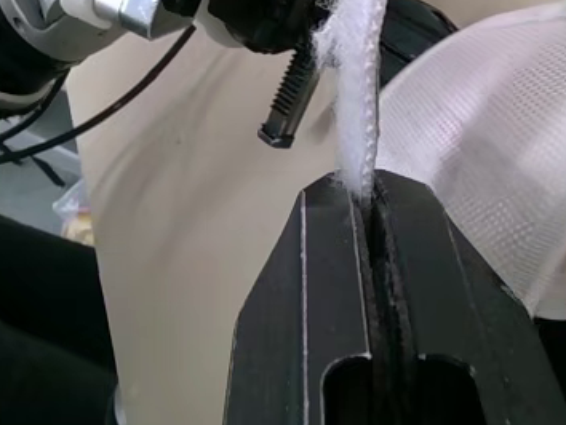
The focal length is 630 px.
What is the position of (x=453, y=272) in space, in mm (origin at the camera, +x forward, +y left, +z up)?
(69, -19, -7)

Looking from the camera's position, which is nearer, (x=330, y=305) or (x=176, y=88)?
(x=330, y=305)

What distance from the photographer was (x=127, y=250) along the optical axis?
0.339 meters

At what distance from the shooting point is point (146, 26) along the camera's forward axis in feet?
0.635

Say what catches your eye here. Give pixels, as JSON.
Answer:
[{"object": "strap", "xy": [350, 0]}]

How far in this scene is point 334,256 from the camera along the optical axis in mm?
72

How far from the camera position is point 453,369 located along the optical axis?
62 millimetres

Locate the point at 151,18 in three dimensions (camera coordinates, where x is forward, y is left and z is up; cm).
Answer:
(19.1, 4.1, 6.1)

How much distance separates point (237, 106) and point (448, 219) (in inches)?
9.95

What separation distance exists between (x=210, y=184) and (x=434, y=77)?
0.524 ft

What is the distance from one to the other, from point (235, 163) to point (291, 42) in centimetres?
9.9

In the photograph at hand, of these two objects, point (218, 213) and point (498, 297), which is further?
point (218, 213)

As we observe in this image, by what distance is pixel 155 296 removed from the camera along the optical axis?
306mm

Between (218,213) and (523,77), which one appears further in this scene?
(218,213)

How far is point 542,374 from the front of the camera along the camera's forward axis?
0.202 ft

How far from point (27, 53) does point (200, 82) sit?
93 millimetres

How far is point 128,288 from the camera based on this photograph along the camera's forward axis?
324 mm

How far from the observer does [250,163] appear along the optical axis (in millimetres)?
293
